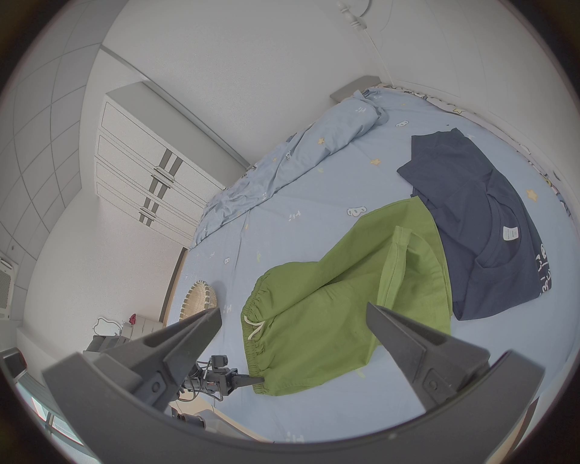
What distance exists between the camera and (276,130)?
55.84 inches

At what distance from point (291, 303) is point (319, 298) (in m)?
0.06

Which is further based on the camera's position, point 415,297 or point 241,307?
point 241,307

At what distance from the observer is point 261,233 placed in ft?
2.10

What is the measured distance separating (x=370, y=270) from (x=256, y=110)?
1.65m

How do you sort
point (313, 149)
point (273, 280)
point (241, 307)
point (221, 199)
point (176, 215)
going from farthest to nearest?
point (176, 215) → point (221, 199) → point (313, 149) → point (241, 307) → point (273, 280)

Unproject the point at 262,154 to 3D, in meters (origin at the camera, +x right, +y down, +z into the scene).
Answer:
(-0.296, -0.877, 1.634)

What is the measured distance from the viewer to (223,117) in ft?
4.21

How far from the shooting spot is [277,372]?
270 mm

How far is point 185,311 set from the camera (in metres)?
0.63

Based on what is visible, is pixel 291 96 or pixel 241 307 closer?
pixel 241 307

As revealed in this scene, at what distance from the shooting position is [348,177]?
1.577 ft

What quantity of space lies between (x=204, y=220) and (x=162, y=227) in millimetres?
1241

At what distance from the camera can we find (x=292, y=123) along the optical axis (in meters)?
1.36

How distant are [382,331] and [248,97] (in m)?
1.75

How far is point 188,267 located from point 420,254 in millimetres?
1356

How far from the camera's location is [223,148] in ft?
5.07

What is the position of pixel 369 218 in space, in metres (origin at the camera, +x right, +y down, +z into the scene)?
(0.168, -0.029, 0.303)

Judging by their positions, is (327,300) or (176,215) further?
(176,215)

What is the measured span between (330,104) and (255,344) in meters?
1.77

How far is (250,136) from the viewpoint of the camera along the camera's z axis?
1.47 metres

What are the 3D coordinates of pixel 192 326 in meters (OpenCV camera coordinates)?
(-0.049, 0.047, 0.064)

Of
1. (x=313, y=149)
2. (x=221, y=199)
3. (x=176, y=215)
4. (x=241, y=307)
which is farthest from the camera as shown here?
(x=176, y=215)
